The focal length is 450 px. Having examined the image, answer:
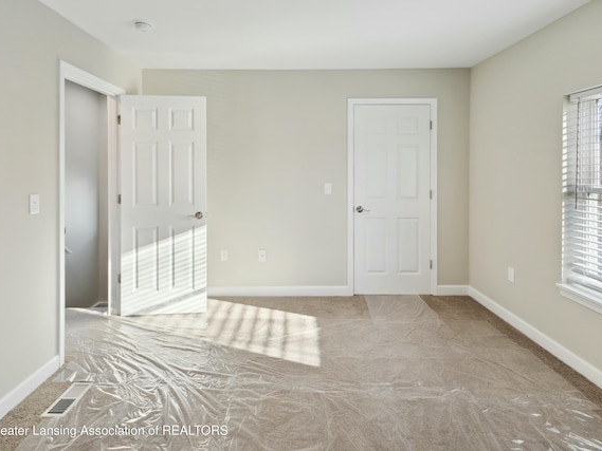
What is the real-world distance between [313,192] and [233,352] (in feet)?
6.92

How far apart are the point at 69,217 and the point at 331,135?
2.79m

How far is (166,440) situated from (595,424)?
7.06 feet

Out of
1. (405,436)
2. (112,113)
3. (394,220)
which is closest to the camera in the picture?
(405,436)

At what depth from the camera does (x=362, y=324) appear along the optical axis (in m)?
3.93

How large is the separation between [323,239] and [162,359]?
2.26 metres

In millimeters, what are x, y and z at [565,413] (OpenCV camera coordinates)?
(1410, 1005, 2428)

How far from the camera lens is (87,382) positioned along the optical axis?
2776 millimetres

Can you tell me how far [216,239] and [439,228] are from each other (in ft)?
7.89

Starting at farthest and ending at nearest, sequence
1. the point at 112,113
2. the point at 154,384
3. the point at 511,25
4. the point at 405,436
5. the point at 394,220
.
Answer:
1. the point at 394,220
2. the point at 112,113
3. the point at 511,25
4. the point at 154,384
5. the point at 405,436

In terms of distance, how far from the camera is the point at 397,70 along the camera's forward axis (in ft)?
15.6

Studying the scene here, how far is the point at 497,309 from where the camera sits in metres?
4.18

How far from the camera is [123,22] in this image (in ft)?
10.7

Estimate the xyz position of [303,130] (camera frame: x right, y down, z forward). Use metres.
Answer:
(0.02, -1.01, 4.79)

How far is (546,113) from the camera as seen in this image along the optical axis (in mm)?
3358

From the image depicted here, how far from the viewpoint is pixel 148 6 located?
2.95m

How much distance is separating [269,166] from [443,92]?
2.01 metres

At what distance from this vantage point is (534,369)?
9.86ft

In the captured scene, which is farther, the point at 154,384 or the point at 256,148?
the point at 256,148

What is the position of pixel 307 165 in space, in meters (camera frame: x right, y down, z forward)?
(0.07, -0.64, 4.81)

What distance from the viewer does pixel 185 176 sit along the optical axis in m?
4.19

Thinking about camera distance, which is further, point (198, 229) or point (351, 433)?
point (198, 229)
